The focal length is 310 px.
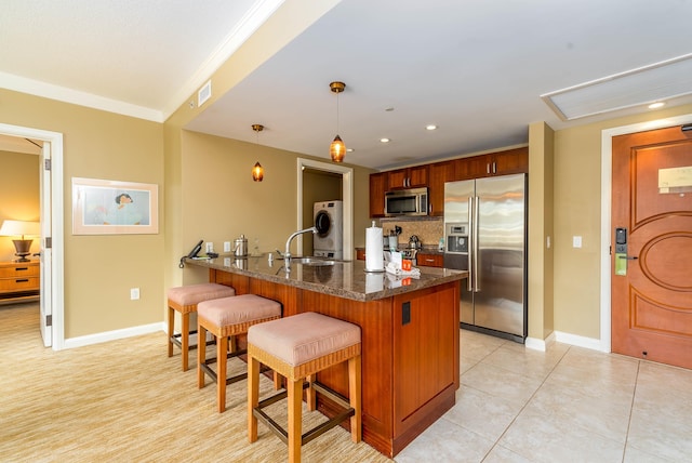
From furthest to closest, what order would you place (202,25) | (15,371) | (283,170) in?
(283,170) > (15,371) > (202,25)

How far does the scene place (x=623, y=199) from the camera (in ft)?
10.1

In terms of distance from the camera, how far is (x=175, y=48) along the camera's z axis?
242 cm

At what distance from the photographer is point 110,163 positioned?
3406 millimetres

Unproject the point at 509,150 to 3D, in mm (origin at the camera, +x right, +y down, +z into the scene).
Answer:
(1929, -948, 3688)

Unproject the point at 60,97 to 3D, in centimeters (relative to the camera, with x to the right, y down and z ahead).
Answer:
(-283, -132, 310)

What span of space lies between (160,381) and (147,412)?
0.46 meters

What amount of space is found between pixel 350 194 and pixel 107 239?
3271 millimetres

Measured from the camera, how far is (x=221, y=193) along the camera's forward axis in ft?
12.0

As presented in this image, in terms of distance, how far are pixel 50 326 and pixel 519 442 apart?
4.22 m

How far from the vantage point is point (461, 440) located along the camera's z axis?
5.96ft

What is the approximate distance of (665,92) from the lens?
251 centimetres

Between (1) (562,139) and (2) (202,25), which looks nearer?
(2) (202,25)

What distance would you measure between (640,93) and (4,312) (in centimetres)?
788

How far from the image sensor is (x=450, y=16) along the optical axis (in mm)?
1602

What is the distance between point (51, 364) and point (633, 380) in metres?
5.02

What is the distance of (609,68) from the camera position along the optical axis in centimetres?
211

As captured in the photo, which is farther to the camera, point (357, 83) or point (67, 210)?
point (67, 210)

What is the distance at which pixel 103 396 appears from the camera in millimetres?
2291

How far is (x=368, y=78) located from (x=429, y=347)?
73.8 inches

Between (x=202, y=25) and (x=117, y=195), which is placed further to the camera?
(x=117, y=195)

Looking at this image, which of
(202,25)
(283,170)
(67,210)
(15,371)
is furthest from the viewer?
(283,170)

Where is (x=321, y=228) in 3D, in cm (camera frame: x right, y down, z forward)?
(-42, -5, 541)
